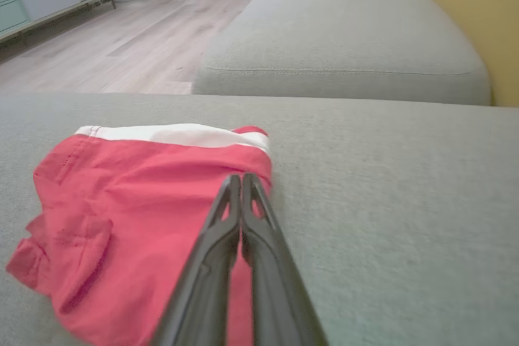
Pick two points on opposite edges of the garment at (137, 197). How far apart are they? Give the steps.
Real span: about 14.3 cm
Edge pixels: (52, 305), (195, 124)
Span in pixels = sqrt((195 - 52)^2 + (305 - 124)^2) = 231 px
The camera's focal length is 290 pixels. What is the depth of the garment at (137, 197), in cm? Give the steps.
Distance from the camera = focal length * real span / span in pixels = 290 * 14.3 / 231 = 18.0 cm
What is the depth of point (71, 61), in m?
1.759
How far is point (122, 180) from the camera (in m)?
0.199
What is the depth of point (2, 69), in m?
1.826
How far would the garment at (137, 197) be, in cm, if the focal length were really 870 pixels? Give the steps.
Distance from the camera = focal length * real span / span in pixels = 870 * 14.3 / 231 = 53.9 cm
